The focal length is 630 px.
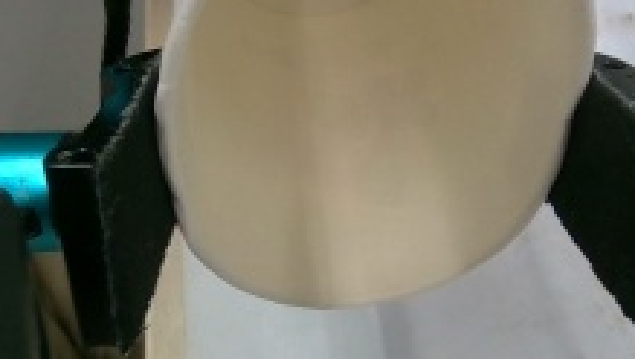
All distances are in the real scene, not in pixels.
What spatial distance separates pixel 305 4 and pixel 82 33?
1.212m

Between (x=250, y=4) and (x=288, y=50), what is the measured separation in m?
0.015

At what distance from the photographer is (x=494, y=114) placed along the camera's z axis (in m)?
0.105

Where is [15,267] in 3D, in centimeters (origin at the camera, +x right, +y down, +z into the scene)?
(-2.9, 0.9, 6.2)

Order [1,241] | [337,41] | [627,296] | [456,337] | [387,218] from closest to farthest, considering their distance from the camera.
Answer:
[1,241], [627,296], [387,218], [337,41], [456,337]

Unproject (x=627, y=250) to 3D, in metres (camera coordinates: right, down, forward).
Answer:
(0.041, 0.009, 0.085)

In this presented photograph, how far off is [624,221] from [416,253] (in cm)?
3.3

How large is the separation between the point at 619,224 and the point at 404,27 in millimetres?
64

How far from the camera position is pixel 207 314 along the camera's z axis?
22.2cm

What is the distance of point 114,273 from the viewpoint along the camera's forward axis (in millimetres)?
77

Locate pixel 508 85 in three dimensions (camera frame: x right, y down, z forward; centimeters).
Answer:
(3.1, -1.5, 10.2)

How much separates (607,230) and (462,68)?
0.128 feet

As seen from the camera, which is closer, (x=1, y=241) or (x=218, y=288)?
(x=1, y=241)

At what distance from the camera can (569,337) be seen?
20.7 cm

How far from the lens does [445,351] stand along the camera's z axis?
20.8cm

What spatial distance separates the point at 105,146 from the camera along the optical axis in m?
0.074

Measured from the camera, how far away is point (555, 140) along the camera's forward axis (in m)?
0.096

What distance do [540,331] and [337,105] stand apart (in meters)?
0.124

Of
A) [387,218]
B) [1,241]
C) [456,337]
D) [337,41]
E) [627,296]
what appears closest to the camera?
[1,241]

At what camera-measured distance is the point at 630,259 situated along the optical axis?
0.278ft

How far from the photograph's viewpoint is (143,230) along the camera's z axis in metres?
0.084

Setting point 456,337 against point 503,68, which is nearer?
point 503,68

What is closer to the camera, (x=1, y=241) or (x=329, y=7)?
(x=1, y=241)
